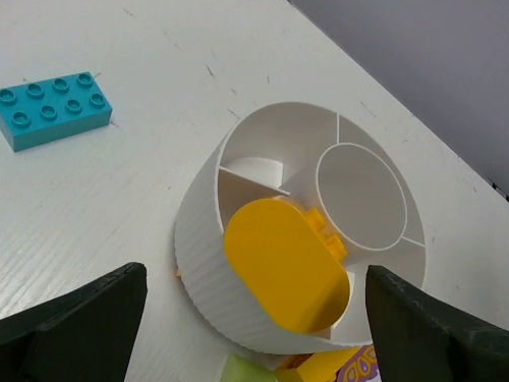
[request] How far are the gripper fingertips from the cyan lego at (35,113), in metres?
[reply] Around 0.185m to the cyan lego at (35,113).
